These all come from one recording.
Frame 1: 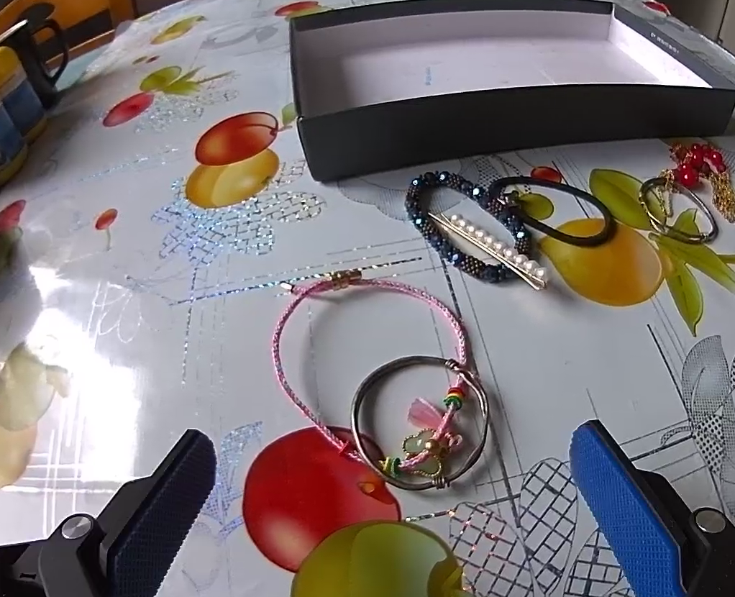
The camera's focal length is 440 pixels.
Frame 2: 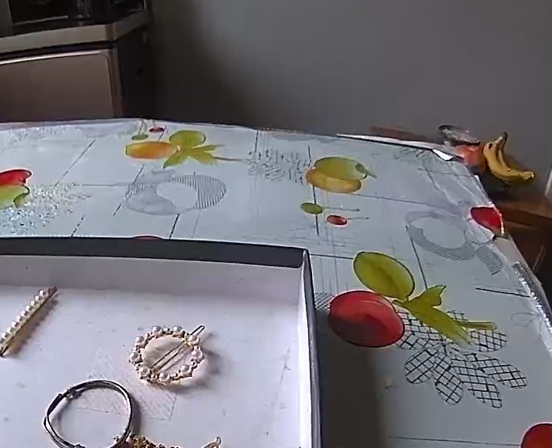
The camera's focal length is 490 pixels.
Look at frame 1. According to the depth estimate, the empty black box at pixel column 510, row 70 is 282 millimeters from the camera.
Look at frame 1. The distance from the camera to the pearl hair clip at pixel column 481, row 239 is 184 millimeters.
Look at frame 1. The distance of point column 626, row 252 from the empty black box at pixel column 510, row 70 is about 178 millimeters.
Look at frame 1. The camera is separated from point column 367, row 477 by 139 millimeters.
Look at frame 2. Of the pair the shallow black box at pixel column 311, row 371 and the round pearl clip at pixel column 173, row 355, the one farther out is the round pearl clip.
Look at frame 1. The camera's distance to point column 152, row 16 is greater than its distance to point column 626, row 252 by 323 millimeters.
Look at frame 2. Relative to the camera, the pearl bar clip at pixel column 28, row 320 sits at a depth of 270 millimeters.
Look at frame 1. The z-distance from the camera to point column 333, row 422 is 152 millimeters.
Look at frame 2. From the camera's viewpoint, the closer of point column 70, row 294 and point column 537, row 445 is point column 537, row 445.
